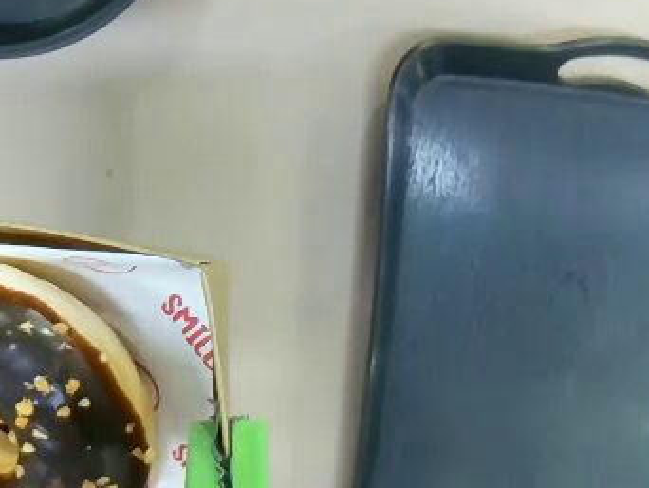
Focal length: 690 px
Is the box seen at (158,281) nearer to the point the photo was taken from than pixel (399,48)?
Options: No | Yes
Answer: Yes
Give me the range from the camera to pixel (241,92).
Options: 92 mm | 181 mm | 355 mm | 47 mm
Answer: 355 mm
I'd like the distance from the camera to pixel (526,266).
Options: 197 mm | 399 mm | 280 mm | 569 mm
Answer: 399 mm
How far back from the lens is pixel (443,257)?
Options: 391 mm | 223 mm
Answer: 391 mm
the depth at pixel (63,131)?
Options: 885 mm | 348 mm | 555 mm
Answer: 348 mm
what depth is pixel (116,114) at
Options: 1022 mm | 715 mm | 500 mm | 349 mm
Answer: 349 mm
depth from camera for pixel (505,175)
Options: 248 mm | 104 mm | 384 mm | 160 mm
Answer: 384 mm
